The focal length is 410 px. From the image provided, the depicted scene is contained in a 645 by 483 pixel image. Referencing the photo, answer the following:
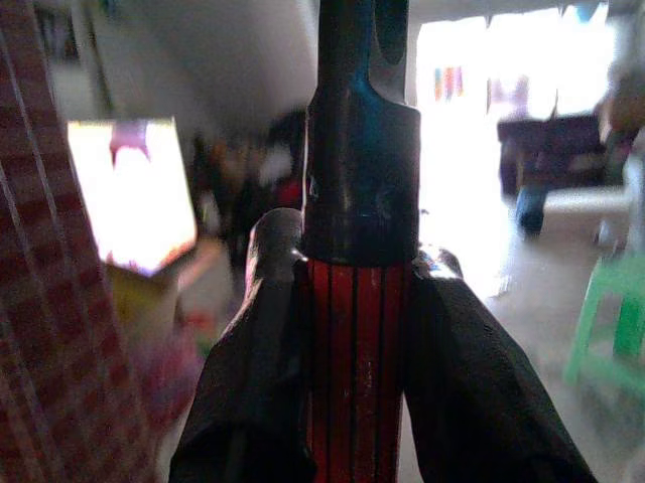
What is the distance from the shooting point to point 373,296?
7.5 centimetres

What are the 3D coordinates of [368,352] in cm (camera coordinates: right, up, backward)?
(0.8, -2.1, -7.8)

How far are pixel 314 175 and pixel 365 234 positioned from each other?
0.048 ft

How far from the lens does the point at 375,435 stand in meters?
0.085

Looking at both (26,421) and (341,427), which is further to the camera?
(26,421)

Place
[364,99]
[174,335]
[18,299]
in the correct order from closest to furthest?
[364,99] < [18,299] < [174,335]

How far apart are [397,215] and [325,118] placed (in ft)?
0.069

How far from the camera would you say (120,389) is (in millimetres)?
565

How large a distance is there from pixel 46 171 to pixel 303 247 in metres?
0.498

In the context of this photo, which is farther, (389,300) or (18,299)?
(18,299)

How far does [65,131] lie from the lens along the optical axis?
0.505 metres

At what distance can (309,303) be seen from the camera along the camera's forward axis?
77mm

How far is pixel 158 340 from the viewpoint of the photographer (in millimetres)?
912

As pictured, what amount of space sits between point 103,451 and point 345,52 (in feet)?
2.037

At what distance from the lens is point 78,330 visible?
0.493 meters

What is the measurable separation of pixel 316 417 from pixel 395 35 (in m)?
0.075

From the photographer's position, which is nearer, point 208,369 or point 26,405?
point 208,369

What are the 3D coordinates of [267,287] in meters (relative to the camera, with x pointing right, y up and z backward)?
(-0.011, -0.009, -0.078)

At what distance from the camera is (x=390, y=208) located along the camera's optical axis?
0.237 feet

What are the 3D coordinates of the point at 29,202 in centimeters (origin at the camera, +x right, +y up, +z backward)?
(-31.4, 3.9, -43.4)

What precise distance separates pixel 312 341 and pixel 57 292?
19.35 inches

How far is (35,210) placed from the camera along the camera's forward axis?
44.1 centimetres

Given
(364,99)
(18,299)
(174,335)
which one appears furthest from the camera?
(174,335)
